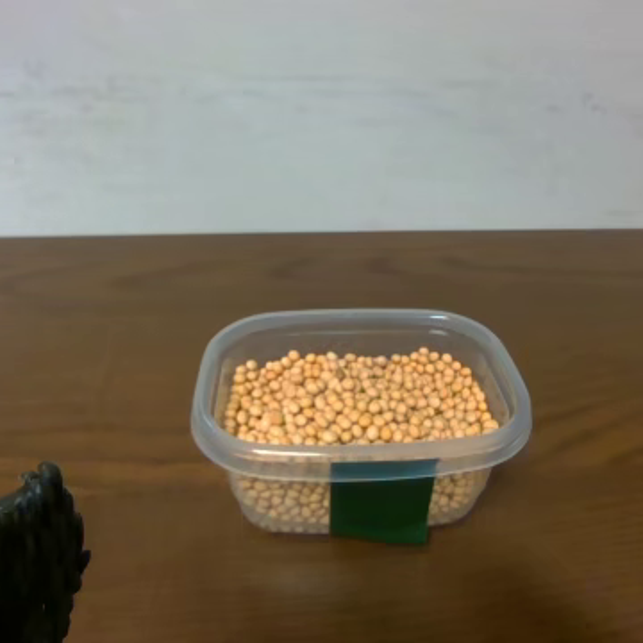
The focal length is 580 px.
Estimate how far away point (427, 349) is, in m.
0.336
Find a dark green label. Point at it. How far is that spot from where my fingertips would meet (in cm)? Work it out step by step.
Where the fingertips would meet: at (350, 531), depth ≈ 9.5 cm
Dark green label: at (379, 509), depth ≈ 27.4 cm
Forward = object depth - fingertip depth = 27.4 - 9.5 = 17.9 cm
Right of the fingertips ≈ 1.3 cm
Down from the fingertips ≈ 5.6 cm
Distance = sqrt(forward^2 + right^2 + down^2) = sqrt(17.9^2 + 1.3^2 + 5.6^2) = 18.8 cm
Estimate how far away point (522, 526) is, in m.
0.298
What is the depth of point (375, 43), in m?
0.532
